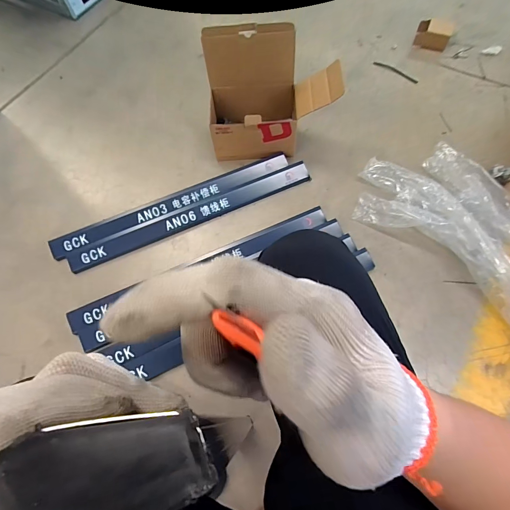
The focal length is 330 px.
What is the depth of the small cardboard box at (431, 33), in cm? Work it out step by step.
Edge pixels: (416, 29), (450, 39)
Physical span ≈ 14.5 cm
Apparent span = √((450 − 416)² + (39 − 29)²) = 35 px
Distance = focal length × physical span ÷ apparent span = 330 × 14.5 ÷ 35 = 136.7 cm
